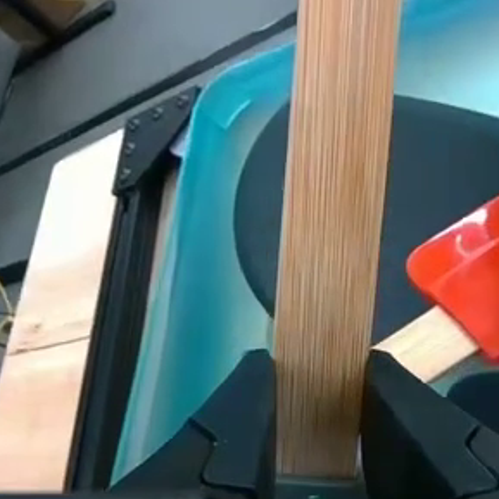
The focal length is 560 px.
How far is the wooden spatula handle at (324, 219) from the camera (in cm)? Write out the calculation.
Real size ≈ 1.6 cm
Opposite edges: (283, 216), (381, 225)
Size in the image = √((381 - 283)² + (225 - 216)²) = 98 px
Distance = focal length · real size / size in the image = 560 · 1.6 / 98 = 9.1 cm
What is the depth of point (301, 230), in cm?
9.3
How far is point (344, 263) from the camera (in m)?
0.09
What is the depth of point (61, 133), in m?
2.43
